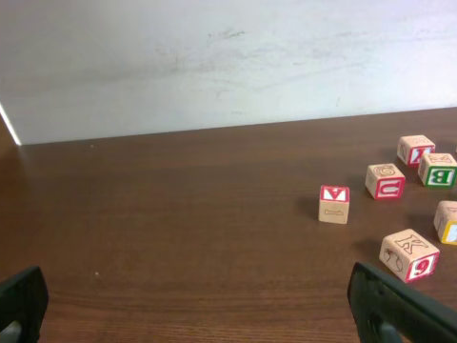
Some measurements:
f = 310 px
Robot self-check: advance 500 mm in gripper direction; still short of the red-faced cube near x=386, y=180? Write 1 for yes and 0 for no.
0

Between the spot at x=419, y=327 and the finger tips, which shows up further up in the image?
the finger tips

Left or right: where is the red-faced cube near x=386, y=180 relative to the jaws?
right

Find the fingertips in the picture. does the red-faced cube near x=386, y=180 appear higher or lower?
higher

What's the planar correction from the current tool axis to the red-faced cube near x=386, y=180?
216 mm to the right / 93 mm down

